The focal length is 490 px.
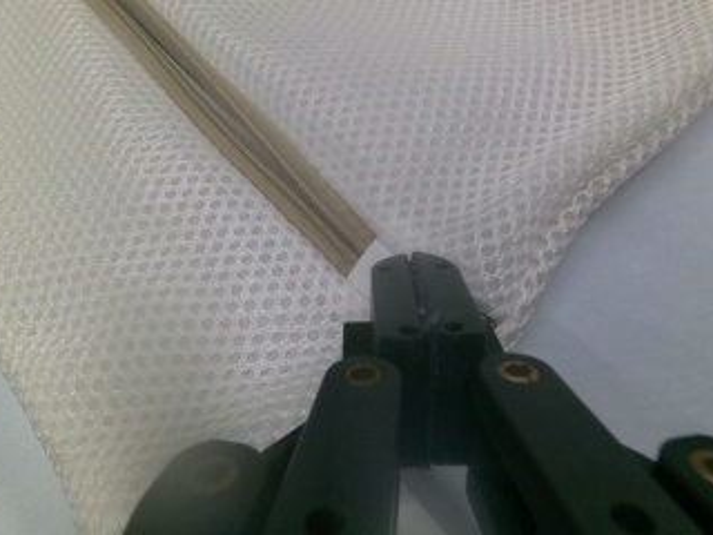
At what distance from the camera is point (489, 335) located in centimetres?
8.0

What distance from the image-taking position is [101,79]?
0.473 ft

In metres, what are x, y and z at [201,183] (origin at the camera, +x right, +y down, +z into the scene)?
(-0.036, -0.019, 0.112)

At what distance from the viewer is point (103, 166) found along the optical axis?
0.12 metres

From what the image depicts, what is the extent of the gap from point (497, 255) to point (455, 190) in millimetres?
19

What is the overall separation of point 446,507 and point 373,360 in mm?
33

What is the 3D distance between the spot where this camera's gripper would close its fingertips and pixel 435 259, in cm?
2.1

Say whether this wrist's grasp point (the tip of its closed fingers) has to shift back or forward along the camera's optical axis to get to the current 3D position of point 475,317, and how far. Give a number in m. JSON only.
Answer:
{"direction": "back", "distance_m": 0.034}

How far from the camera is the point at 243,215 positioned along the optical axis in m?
0.11

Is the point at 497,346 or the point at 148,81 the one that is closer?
the point at 497,346

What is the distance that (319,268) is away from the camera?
0.10 m

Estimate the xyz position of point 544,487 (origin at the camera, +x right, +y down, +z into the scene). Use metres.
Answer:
(0.020, 0.023, 0.050)

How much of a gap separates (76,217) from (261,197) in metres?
0.04

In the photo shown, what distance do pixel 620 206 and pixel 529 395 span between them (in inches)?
2.51

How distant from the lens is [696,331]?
0.11 metres

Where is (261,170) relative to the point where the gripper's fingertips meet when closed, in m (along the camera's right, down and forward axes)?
(-0.034, -0.030, 0.006)

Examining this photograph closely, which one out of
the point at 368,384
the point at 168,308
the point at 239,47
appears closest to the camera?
the point at 368,384

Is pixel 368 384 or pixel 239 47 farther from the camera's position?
pixel 239 47

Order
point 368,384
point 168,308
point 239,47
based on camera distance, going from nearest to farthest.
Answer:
1. point 368,384
2. point 168,308
3. point 239,47

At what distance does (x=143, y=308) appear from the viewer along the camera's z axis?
9.6cm

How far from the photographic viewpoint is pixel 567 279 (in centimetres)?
10.0

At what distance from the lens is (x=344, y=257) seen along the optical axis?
0.326 feet

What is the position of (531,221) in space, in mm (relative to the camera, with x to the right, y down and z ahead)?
(35, -9, 96)

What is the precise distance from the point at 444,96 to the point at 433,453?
0.09m

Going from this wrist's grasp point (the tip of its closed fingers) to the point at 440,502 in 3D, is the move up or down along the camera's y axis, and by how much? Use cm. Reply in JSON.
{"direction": "down", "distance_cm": 3.4}

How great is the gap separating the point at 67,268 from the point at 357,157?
2.61 inches

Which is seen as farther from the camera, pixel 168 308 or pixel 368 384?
pixel 168 308
